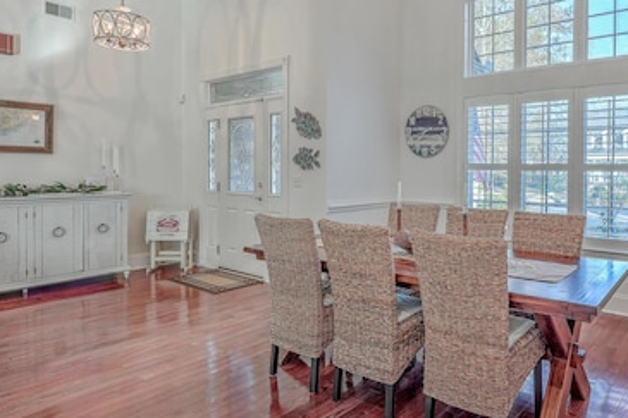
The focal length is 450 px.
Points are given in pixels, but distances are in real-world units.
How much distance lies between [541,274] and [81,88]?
17.8 ft

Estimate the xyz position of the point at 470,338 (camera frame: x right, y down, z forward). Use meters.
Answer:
(0.70, 0.57, 1.94)

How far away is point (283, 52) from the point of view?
4875mm

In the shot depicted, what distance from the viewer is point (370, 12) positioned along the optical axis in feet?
15.5

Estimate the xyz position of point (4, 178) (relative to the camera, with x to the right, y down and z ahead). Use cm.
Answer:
(-306, -36, 535)

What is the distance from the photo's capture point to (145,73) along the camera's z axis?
20.0 ft

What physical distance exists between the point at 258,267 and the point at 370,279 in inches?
129

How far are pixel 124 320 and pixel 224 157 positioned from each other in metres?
2.33

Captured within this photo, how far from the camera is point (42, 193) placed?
16.9 ft

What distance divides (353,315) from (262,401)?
0.73m

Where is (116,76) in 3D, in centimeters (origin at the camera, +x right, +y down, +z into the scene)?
(-229, -162, 592)

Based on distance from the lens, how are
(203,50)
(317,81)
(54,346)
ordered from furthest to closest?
(203,50) → (317,81) → (54,346)

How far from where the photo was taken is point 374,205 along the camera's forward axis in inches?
195

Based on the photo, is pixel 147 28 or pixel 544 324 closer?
pixel 544 324

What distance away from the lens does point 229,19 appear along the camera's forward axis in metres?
5.59

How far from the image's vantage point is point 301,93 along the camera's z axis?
4.70m

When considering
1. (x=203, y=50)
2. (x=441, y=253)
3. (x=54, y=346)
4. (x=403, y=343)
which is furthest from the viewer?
(x=203, y=50)

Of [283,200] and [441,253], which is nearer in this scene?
[441,253]

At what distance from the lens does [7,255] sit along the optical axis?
4959 mm

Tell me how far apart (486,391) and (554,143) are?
282cm

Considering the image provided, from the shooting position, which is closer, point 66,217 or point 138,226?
point 66,217

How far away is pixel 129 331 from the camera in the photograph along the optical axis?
394 cm

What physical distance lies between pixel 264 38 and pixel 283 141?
121 cm
